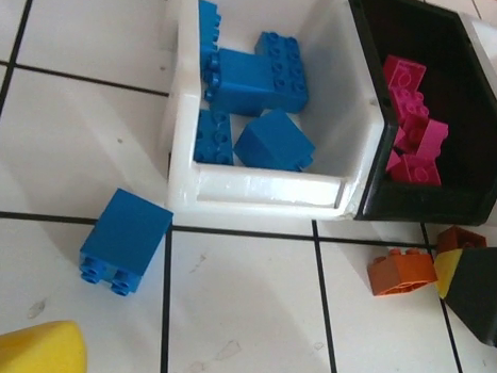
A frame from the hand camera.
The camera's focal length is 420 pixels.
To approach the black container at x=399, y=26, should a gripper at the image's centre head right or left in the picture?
right
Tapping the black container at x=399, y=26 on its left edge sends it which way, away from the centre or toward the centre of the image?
away from the centre
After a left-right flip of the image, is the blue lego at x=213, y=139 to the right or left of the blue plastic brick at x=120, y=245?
left
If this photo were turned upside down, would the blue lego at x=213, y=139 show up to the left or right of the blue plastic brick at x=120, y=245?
left
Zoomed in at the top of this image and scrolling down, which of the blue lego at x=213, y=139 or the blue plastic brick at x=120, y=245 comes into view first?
the blue lego
